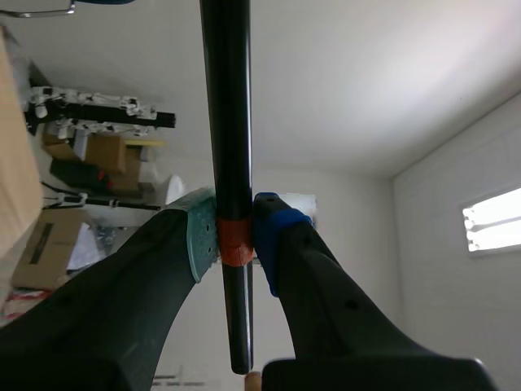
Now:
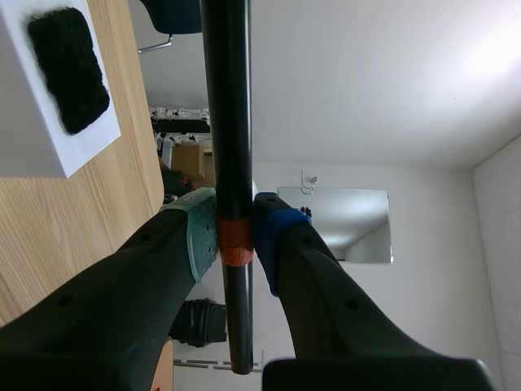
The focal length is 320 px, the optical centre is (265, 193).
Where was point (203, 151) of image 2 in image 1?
[125, 143]
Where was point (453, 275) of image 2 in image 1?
[372, 278]
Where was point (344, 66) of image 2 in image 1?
[280, 66]
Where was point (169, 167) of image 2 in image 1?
[82, 159]
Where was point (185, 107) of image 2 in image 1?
[101, 92]
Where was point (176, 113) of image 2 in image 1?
[90, 98]
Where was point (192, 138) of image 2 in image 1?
[110, 127]
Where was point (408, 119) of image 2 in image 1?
[339, 126]
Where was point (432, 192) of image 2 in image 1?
[357, 198]
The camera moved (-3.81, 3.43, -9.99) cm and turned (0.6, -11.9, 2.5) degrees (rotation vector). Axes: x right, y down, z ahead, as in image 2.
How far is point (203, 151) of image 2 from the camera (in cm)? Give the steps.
In image 1: (125, 143)
Lens distortion: small
With the camera's turn undone = (125, 143) rotated by (-0.6, 11.9, -2.5) degrees = (197, 154)
Parallax in x = 197 - 203 = -6 px, too small to triangulate
Depth by eye ≈ 261.1 cm
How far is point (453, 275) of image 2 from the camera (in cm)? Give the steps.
In image 1: (372, 278)
Lens distortion: small
With the camera's turn undone = (372, 278) rotated by (-0.6, 11.9, -2.5) degrees = (457, 284)
Parallax in y = 284 - 275 = 9 px, too small to triangulate
Depth by eye ≈ 260.5 cm
